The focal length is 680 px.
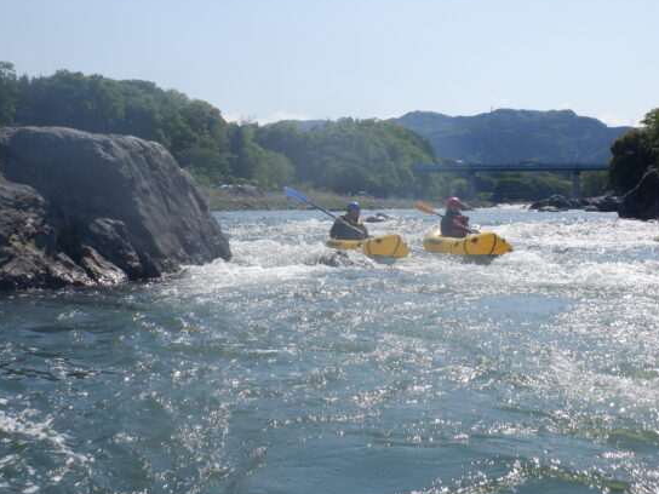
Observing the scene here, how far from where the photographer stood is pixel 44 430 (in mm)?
4102

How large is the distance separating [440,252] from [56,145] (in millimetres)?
8445

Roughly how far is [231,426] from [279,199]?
55.7m

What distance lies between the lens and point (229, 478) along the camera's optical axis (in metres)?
3.54

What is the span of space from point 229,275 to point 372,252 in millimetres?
4062

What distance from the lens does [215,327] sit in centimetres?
699

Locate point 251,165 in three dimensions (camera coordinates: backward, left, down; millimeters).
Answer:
(-79545, 9223, -9647)

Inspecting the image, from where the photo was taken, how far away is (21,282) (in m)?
9.05

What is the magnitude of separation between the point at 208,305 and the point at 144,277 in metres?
2.64

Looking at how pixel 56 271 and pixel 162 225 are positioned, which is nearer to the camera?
pixel 56 271

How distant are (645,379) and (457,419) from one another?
5.95ft

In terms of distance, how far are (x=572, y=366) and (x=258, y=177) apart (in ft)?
243

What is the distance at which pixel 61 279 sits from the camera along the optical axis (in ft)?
30.8

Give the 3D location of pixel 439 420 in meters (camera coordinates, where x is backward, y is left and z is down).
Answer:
(-4.38, -0.70, 1.11)

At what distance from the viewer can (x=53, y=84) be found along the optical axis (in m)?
71.8

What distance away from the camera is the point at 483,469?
3665 mm

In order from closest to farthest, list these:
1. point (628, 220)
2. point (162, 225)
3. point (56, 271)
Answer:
point (56, 271), point (162, 225), point (628, 220)

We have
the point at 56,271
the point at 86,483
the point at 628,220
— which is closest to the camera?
the point at 86,483

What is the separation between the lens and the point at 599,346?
632 cm

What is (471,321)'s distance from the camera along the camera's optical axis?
747cm

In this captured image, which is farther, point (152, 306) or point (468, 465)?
point (152, 306)

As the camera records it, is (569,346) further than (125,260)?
No

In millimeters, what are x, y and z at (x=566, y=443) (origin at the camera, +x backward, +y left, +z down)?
(-3991, -1382, 1148)
